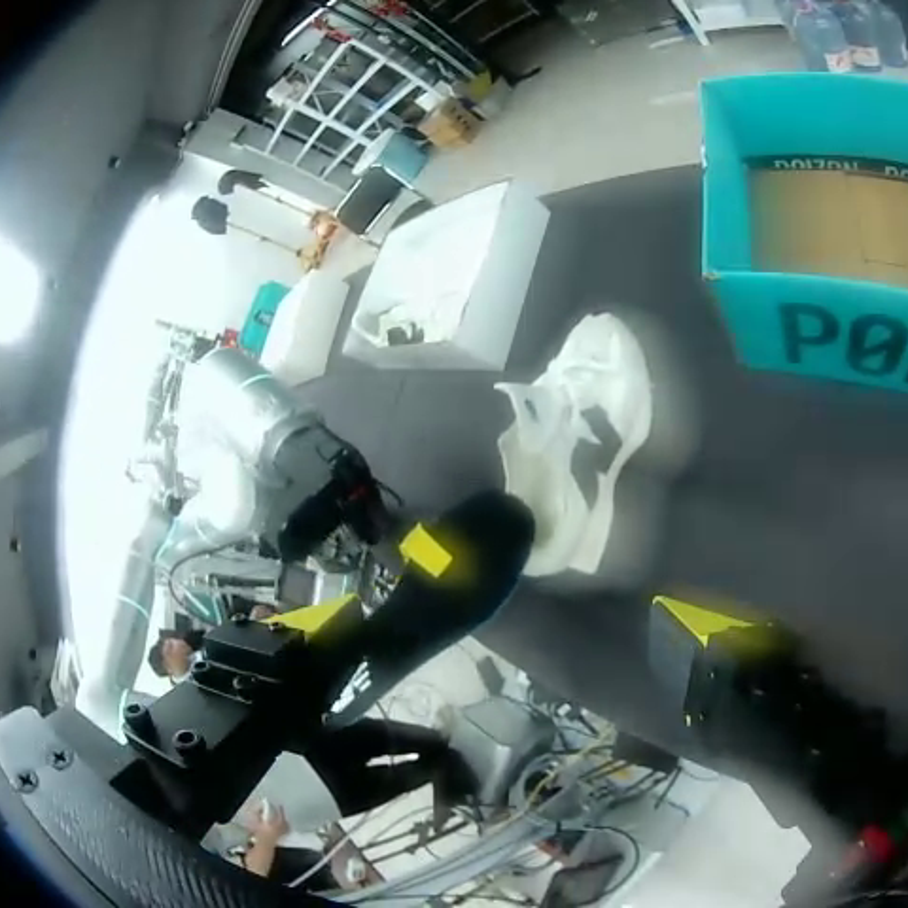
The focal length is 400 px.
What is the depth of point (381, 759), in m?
1.079
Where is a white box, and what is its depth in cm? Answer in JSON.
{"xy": [451, 275], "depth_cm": 67.2}
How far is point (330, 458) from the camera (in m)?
0.301
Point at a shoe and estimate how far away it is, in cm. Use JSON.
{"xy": [585, 417], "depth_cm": 37.3}
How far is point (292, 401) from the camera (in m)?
0.353
